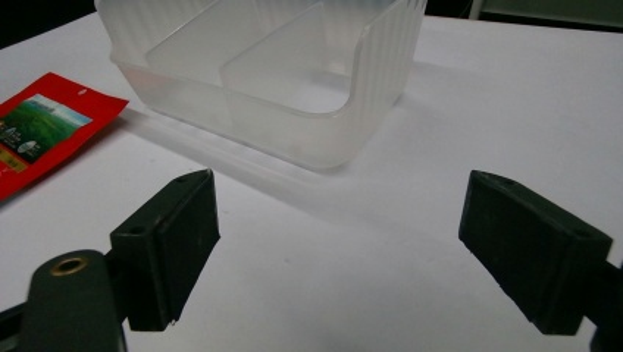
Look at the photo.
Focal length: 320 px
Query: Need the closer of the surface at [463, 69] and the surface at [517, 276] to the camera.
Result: surface at [517, 276]
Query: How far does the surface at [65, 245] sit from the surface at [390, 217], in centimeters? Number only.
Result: 20.1
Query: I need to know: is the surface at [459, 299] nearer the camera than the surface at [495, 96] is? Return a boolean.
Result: True
